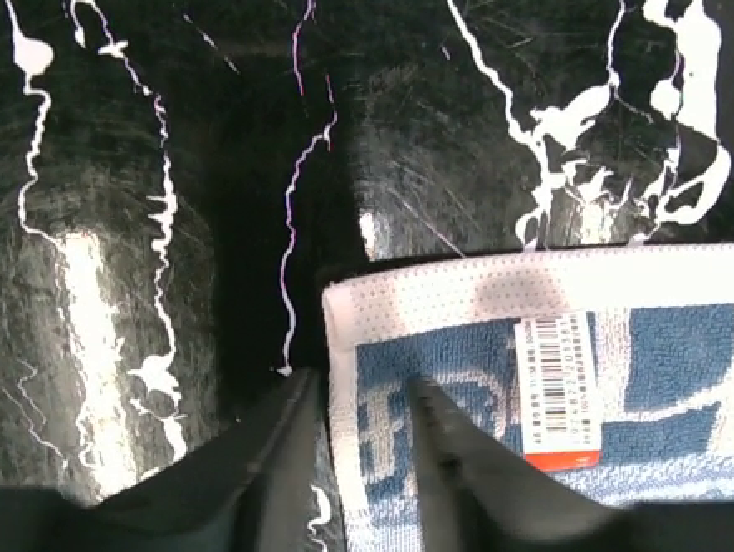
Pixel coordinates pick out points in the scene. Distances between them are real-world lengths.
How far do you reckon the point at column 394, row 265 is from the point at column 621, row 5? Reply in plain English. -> Roughly 75 millimetres.
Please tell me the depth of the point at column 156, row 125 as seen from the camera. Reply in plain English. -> Estimated at 132 millimetres.
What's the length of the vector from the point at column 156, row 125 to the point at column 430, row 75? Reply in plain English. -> approx 58 millimetres
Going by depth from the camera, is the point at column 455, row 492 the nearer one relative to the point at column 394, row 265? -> yes
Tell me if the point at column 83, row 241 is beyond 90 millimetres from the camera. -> yes
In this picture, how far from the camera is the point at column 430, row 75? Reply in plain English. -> Somewhere near 139 millimetres.
